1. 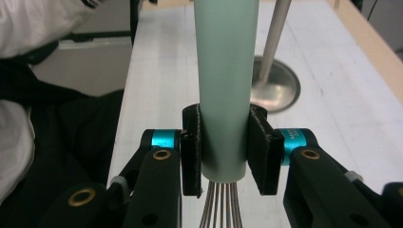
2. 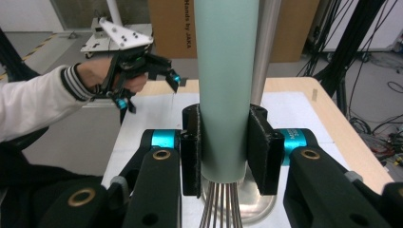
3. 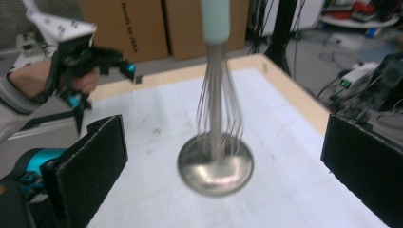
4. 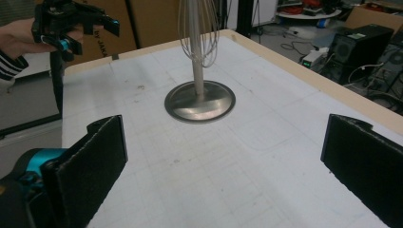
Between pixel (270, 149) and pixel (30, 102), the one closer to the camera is pixel (270, 149).
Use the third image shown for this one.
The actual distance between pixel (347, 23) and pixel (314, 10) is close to 36.9 cm.
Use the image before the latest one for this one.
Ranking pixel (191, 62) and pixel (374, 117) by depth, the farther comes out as pixel (191, 62).
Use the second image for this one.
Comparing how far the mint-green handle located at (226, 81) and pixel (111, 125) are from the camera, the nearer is the mint-green handle located at (226, 81).
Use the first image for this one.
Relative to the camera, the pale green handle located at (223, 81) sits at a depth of 8.1 cm.
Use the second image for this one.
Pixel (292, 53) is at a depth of 204.6 cm.
